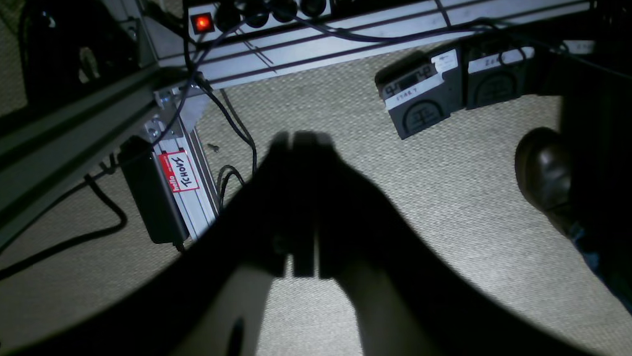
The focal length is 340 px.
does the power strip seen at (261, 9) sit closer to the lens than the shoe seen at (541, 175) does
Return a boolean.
True
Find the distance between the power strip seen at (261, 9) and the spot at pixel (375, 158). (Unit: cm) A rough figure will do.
I'd say 33 cm.
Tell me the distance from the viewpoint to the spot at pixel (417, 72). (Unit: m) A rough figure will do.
The spot at pixel (417, 72) sits about 0.54 m away.
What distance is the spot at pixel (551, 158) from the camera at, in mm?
619 mm, roughly.
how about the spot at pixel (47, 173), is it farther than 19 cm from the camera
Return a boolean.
True
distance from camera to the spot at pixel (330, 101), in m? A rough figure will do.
Approximately 0.60 m.
